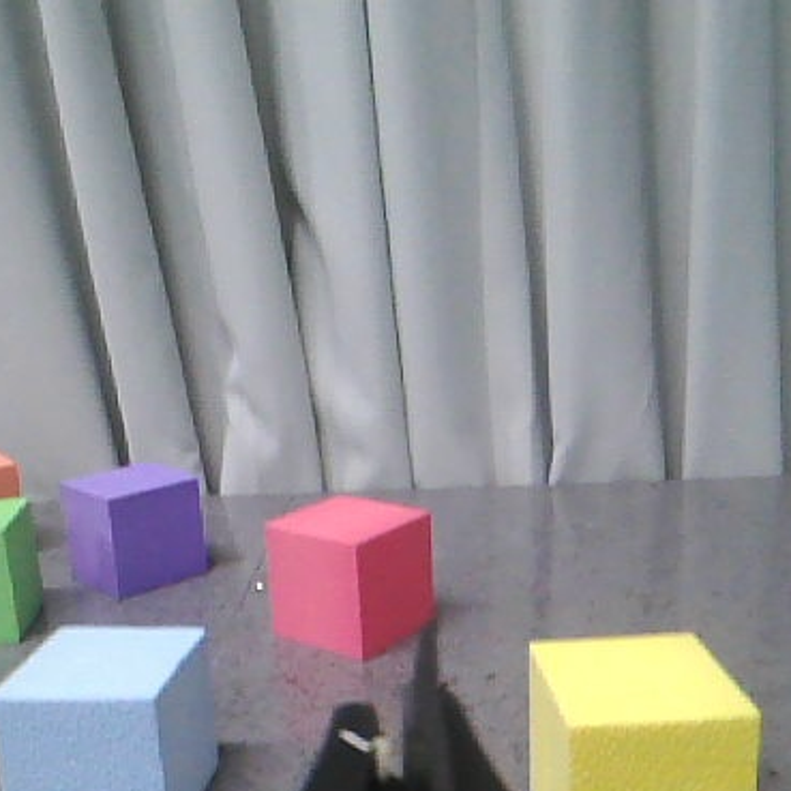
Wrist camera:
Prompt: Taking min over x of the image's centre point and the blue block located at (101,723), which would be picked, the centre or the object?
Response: the object

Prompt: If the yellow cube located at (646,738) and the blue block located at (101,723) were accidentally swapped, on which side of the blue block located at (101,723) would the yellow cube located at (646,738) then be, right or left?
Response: left

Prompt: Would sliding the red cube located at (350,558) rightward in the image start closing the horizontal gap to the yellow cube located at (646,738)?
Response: yes

